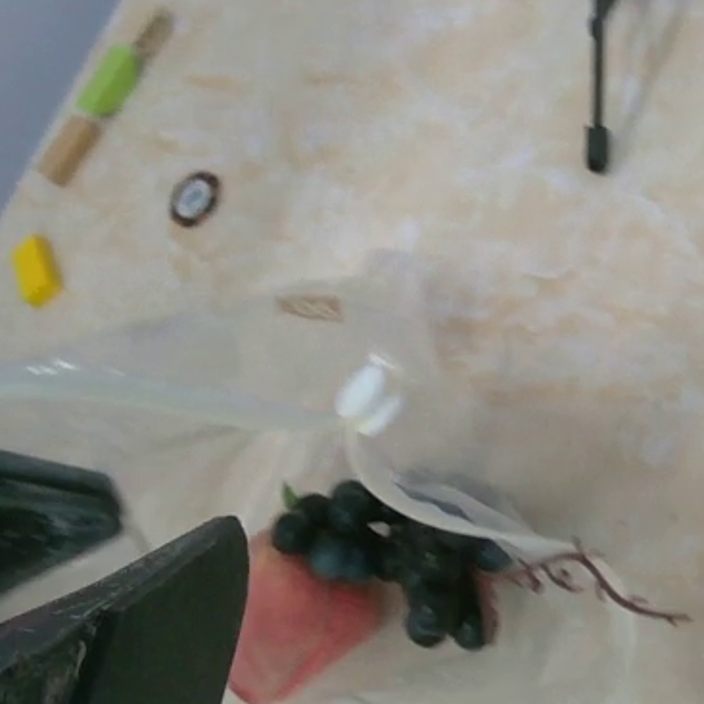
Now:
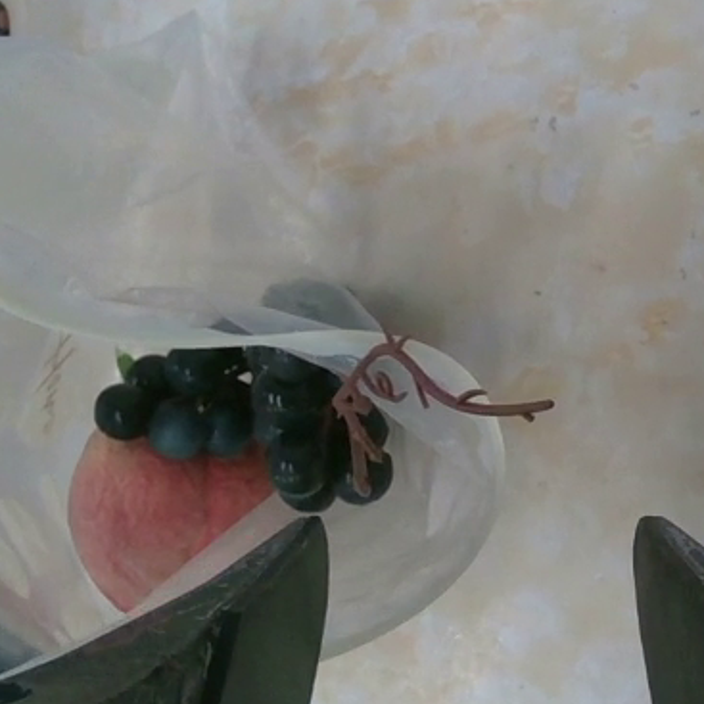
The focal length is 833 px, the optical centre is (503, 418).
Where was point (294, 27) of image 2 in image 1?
[468, 276]
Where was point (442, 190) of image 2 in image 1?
[561, 427]
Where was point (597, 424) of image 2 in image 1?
[649, 631]
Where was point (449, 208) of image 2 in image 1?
[565, 441]
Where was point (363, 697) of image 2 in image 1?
out of view
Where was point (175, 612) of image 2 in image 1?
on the gripper
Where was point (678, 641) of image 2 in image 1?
on the gripper
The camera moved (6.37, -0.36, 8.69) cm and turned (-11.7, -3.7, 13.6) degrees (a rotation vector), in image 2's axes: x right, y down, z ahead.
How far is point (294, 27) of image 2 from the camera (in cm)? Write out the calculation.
Match in image 1: (468, 276)
Lens distortion: small
Corrected for the turn = (468, 276) rotated by (11.7, 3.7, -13.6) degrees = (466, 101)
Shift in x = 466 − 294 = 172 px
Pixels from centre = 466 − 503 = -37 px
Depth = (focal length × move right − pixels from centre × move ahead) / shift = (833 × 6.37 − (-37) × 8.69) / 172 = (5306.21 − (-321.53)) / 172 = 5627.74 / 172 = 32.7 cm
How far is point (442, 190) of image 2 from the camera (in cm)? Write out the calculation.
Match in image 1: (561, 427)
Lens distortion: small
Corrected for the turn = (561, 427) rotated by (11.7, 3.7, -13.6) degrees = (597, 235)
Shift in x = 597 − 442 = 155 px
Pixels from centre = 597 − 503 = 94 px
Depth = (focal length × move right − pixels from centre × move ahead) / shift = (833 × 6.37 − 94 × 8.69) / 155 = (5306.21 − 816.86) / 155 = 4489.35 / 155 = 29.0 cm
